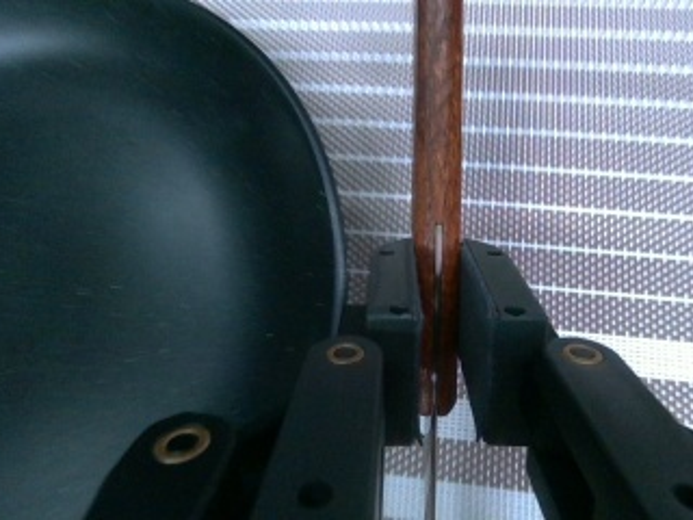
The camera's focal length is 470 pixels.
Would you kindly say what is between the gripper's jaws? A brown wooden handle with a metal blade
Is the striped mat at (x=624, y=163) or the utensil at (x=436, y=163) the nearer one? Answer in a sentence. That's the utensil.
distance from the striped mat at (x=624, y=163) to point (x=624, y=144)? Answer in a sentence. My estimate is 6 mm.
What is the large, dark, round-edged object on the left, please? A dark plate or shallow dish
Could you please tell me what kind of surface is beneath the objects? A woven, striped mat
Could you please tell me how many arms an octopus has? An octopus has eight arms.
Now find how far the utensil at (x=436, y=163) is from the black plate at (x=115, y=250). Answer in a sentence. They're about 105 mm apart.
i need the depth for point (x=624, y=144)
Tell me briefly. Estimated at 137 mm.
